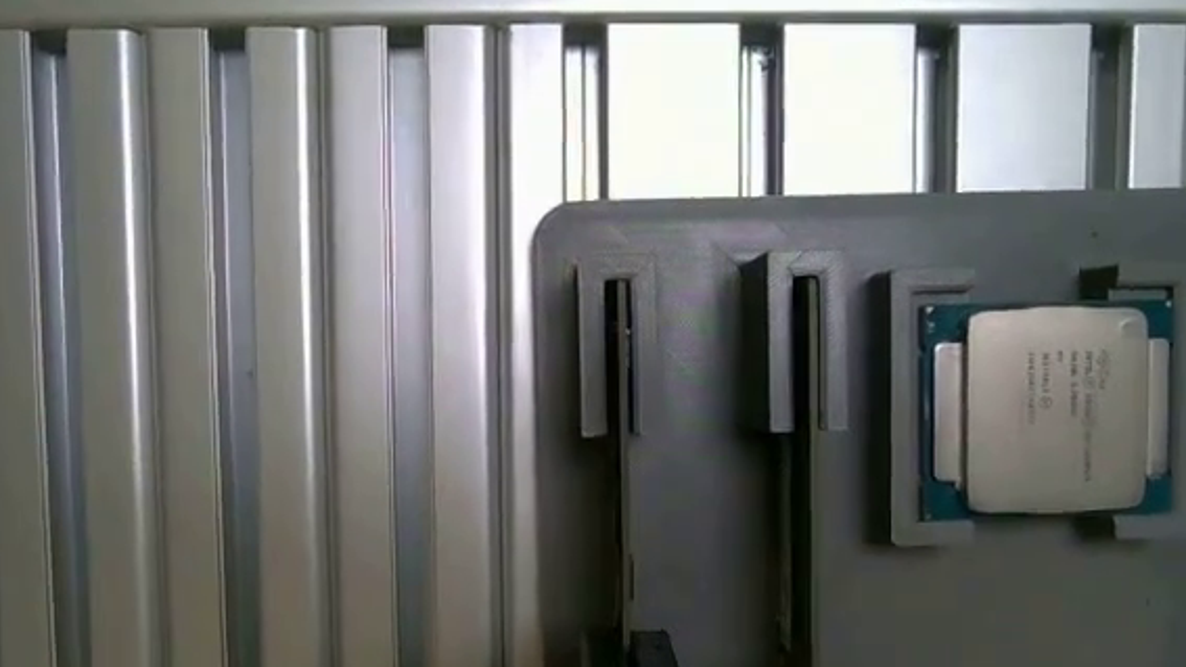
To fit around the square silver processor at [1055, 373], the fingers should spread 3.8 cm.
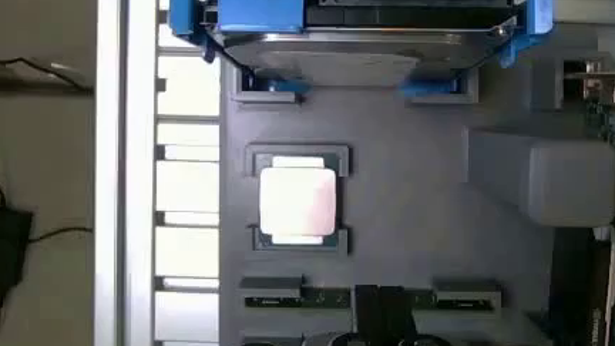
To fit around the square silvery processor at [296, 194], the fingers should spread 4.2 cm.
